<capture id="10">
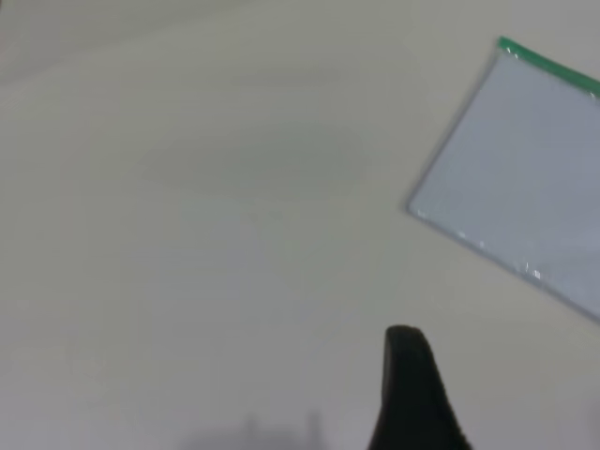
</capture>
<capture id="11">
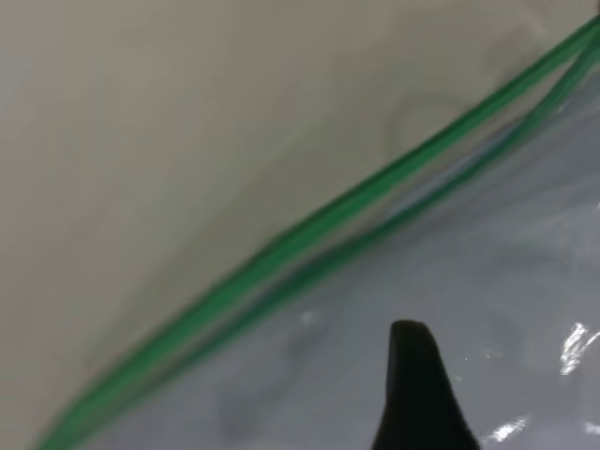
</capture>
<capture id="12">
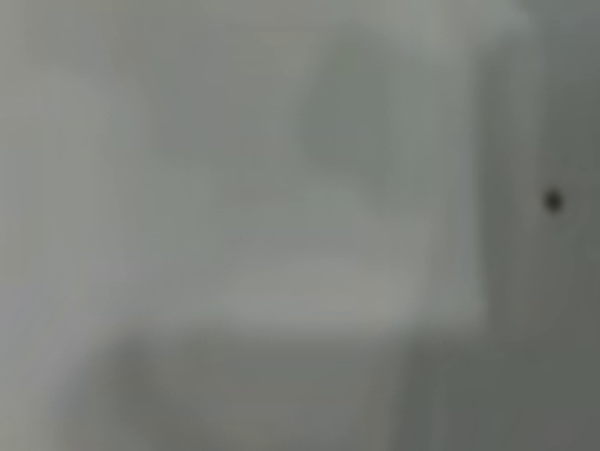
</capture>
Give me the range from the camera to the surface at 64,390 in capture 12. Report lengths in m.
The surface at 64,390 in capture 12 has a depth from the camera of 0.253 m.
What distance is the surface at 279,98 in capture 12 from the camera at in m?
The distance between the lens and the surface at 279,98 in capture 12 is 0.258 m.
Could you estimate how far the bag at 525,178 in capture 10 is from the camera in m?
The distance between the lens and the bag at 525,178 in capture 10 is 0.571 m.
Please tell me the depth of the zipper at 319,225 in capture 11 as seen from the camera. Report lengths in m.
The camera sees the zipper at 319,225 in capture 11 at a depth of 0.287 m.
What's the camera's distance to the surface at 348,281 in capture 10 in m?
The picture puts the surface at 348,281 in capture 10 at a depth of 0.535 m.
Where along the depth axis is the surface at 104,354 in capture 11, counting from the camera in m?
The picture puts the surface at 104,354 in capture 11 at a depth of 0.290 m.
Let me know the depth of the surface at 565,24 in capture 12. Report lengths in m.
Measured from the camera, the surface at 565,24 in capture 12 is 0.265 m away.
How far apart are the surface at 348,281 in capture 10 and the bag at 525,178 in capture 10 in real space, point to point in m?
The surface at 348,281 in capture 10 and the bag at 525,178 in capture 10 are 0.206 m apart.
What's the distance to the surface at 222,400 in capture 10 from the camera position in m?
From the lens, the surface at 222,400 in capture 10 is about 0.499 m away.
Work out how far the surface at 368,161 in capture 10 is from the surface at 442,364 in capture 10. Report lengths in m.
The distance of the surface at 368,161 in capture 10 from the surface at 442,364 in capture 10 is about 0.208 m.
